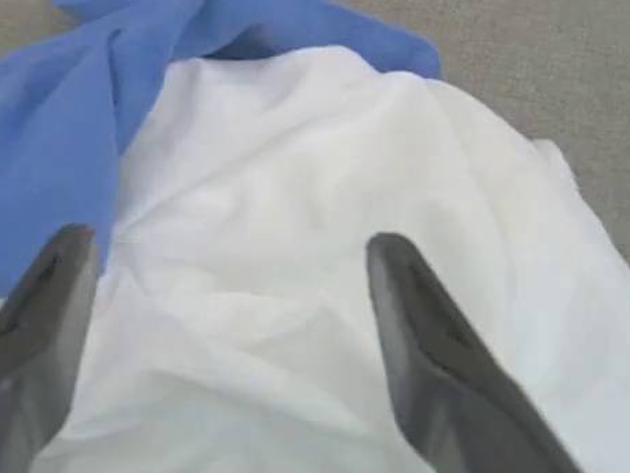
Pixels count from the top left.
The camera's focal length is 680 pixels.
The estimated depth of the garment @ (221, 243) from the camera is 16.3 centimetres.
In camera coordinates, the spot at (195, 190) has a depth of 16.6 centimetres.
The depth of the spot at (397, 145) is 17.2 centimetres.
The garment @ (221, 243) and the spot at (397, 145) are 5.0 centimetres apart.
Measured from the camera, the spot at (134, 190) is 16.7 centimetres away.
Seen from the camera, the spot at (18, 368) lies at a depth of 7.7 centimetres.
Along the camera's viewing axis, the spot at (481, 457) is 7.8 centimetres out.
